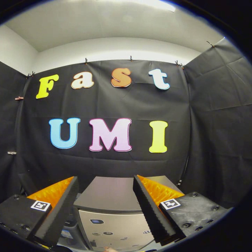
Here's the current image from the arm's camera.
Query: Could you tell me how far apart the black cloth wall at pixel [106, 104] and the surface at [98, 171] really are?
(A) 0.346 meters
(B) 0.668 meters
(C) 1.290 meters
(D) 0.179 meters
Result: B
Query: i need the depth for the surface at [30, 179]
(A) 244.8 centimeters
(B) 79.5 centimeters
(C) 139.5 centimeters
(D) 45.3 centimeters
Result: B
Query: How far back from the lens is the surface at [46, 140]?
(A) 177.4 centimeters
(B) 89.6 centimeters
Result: B
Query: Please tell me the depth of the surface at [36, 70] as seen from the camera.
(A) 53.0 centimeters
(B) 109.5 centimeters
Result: B
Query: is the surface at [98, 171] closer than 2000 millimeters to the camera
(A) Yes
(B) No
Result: A
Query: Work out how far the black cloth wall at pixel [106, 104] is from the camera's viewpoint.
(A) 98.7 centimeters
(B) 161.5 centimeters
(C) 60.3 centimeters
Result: A
